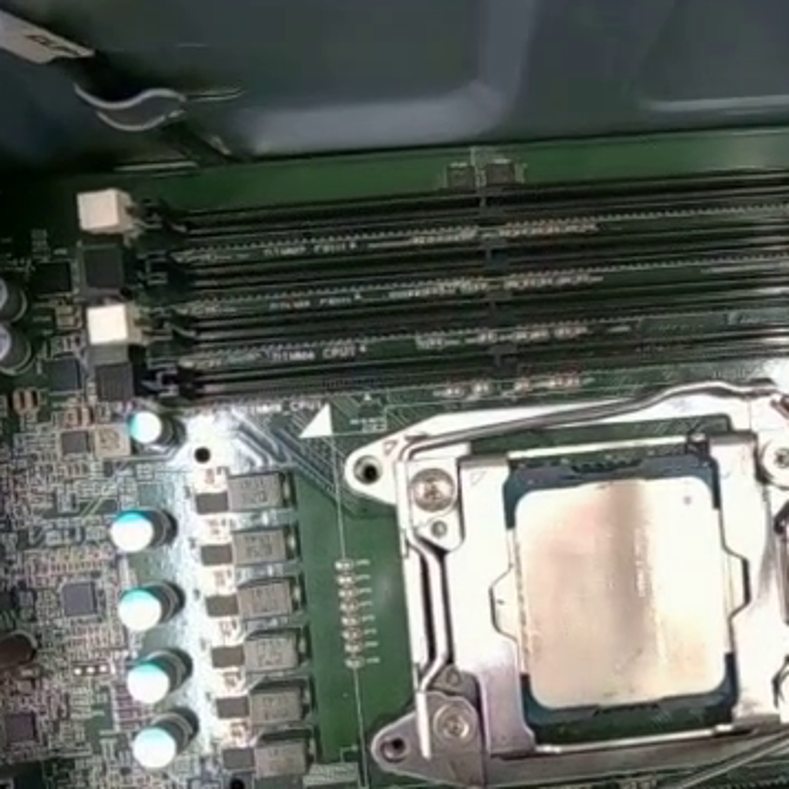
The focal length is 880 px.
Prompt: Does the small square silver-topped cpu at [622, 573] measure wider than 2 centimetres?
Response: yes

Prompt: What 3D move in camera directions (left/right, up/down, forward/back) takes the motherboard at [328, 518] to the position of the small square silver-topped cpu at [622, 573]? Give it in centimeters.
Response: 5.8 right, 1.1 down, 0.4 back

